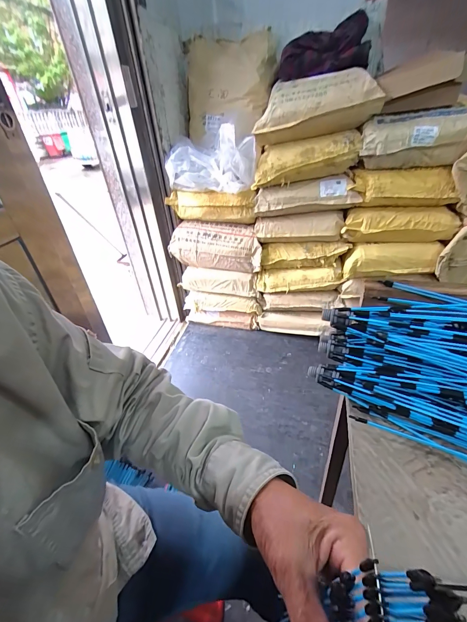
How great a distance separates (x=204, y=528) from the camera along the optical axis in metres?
0.421

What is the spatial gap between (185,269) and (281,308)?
0.547 meters

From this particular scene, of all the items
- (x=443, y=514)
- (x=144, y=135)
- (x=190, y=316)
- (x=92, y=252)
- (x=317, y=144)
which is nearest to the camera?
(x=443, y=514)

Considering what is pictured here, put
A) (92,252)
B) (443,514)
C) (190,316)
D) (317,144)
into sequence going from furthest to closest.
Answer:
(92,252)
(190,316)
(317,144)
(443,514)

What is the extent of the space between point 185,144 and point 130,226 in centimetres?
47.8

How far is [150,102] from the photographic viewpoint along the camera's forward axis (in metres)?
1.149

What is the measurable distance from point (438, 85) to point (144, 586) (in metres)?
1.479

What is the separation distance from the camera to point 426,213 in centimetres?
113.6

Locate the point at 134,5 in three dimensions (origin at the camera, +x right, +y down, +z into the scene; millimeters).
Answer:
(-325, -1003, 950)

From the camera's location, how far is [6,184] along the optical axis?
86.3cm

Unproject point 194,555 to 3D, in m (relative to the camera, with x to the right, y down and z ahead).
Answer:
(-0.053, 0.333, 0.394)

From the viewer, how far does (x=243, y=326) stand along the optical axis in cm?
159.5

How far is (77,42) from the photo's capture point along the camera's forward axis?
1.035 meters

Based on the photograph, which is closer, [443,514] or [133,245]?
[443,514]

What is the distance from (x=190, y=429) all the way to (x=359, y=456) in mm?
179

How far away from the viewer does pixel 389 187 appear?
3.644ft

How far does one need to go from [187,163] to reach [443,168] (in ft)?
3.173

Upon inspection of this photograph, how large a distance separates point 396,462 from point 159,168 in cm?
132.5

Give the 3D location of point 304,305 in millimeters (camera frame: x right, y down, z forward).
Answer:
(354, -25, 1443)

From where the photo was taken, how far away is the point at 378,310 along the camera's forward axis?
349mm

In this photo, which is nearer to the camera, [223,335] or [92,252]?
[223,335]

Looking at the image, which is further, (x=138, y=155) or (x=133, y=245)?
(x=133, y=245)

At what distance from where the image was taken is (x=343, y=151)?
1066mm
